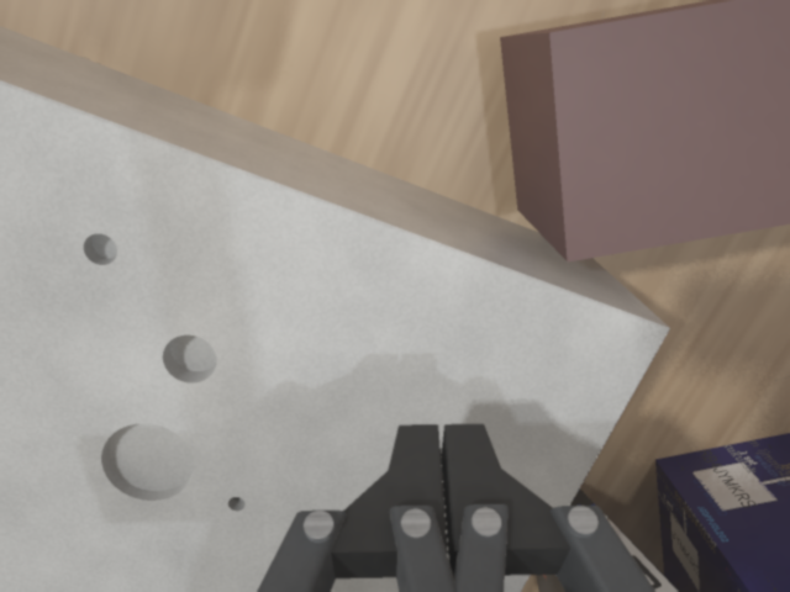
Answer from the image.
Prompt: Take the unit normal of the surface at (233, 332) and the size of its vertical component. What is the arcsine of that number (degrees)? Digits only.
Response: 90

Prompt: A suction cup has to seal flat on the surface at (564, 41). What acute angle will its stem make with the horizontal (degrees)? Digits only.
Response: 90

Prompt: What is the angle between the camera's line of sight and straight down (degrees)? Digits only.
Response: 20

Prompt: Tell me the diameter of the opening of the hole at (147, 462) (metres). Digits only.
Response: 0.02

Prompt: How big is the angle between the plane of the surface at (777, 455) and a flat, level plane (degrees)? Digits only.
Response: 90

